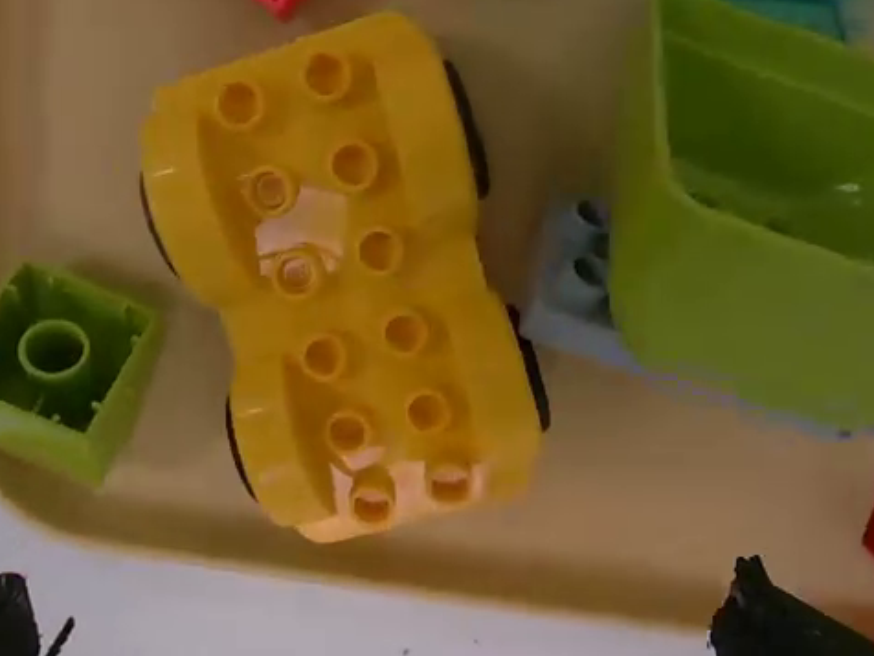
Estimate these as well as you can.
Should the camera swing left or right to carry the tray at column 630, row 508 away from the centre of the view?
Left
Which side of the small green block at column 54, row 372 is its near side to the gripper, left or right, as the camera sees it?
Right
